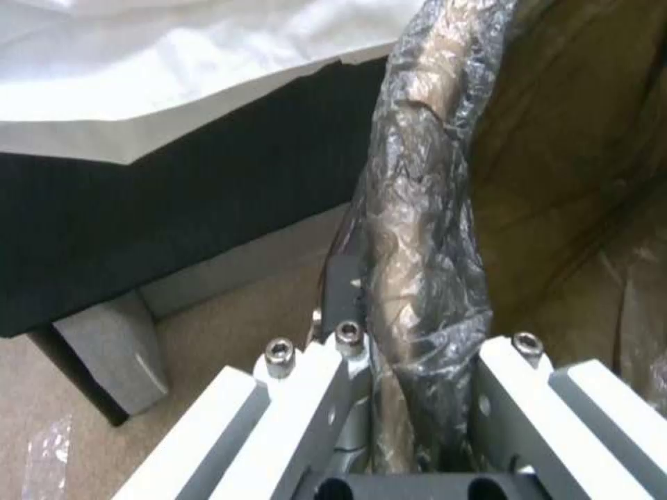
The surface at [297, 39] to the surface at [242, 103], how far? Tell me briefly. It's about 7.6 cm.
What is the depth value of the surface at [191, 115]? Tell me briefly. Somewhere near 24.3 cm.
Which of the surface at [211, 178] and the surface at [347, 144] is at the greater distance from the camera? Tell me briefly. the surface at [347, 144]
